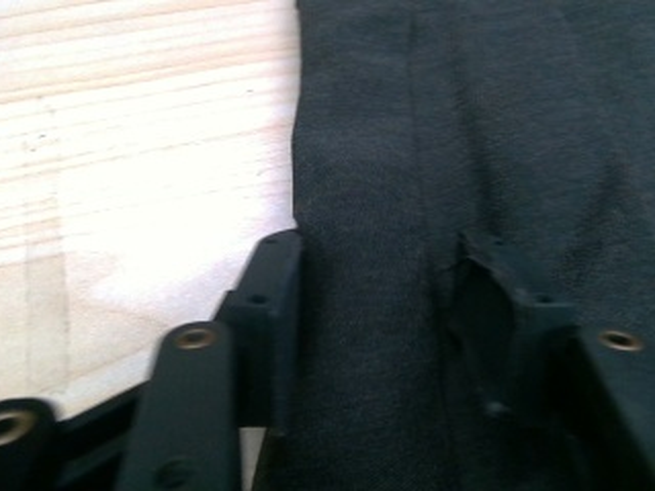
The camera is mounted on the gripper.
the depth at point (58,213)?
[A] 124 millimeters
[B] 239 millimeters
A
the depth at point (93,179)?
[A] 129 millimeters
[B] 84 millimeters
A
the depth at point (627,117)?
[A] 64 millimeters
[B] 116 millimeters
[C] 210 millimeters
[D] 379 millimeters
B
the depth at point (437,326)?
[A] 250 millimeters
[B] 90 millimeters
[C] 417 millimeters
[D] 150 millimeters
B
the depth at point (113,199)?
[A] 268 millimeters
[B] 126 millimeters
B
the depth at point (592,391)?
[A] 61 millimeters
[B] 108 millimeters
A
